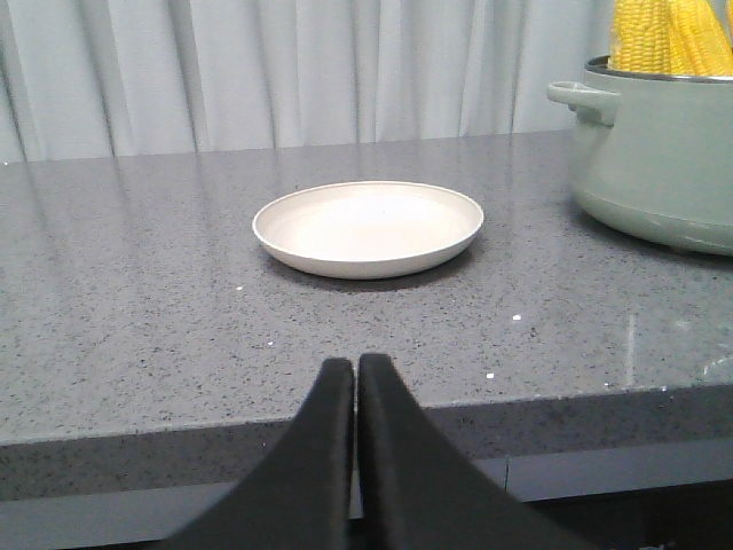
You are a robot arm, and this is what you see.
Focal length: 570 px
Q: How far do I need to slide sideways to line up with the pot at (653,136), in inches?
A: 8.8 inches to the right
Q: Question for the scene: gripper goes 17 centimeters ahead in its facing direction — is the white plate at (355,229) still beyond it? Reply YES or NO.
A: YES
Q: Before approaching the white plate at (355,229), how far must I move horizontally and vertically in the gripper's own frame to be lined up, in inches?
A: 0.4 inches to the right, 4.0 inches down
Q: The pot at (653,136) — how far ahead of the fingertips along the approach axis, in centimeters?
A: ~31.1 centimeters
